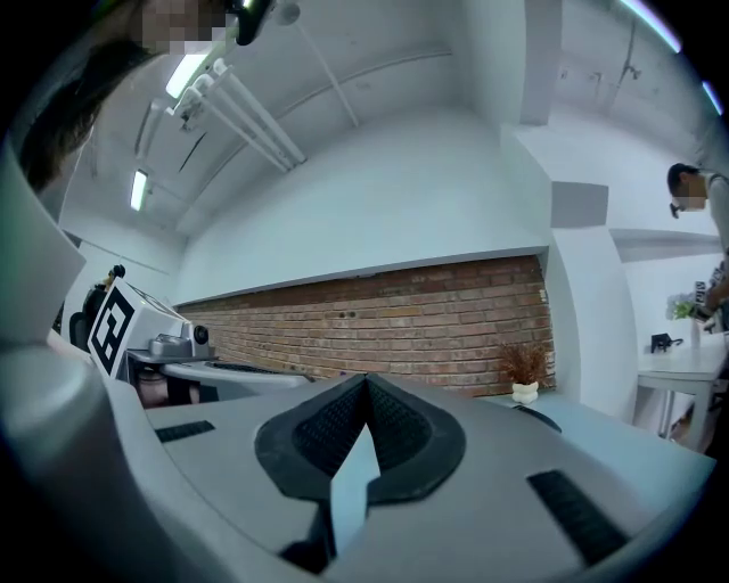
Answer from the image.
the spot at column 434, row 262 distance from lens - 81.7 cm.
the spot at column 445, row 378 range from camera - 73.1 cm.
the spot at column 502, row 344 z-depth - 66.9 cm.
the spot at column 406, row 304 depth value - 90.1 cm.
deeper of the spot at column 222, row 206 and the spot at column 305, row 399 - The spot at column 222, row 206.
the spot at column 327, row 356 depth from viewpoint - 99.5 cm.
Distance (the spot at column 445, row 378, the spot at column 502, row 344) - 31.8 cm.
